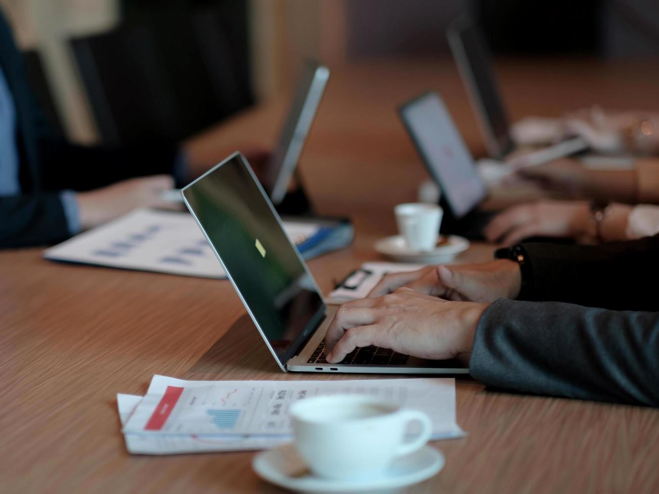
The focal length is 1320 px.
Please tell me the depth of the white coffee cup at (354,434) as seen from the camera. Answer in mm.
987 mm
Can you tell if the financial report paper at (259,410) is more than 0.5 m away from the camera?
Yes
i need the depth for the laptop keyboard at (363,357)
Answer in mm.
1249 mm
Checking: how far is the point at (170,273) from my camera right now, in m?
1.573 m
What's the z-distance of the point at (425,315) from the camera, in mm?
1219 mm
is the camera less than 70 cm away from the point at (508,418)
No
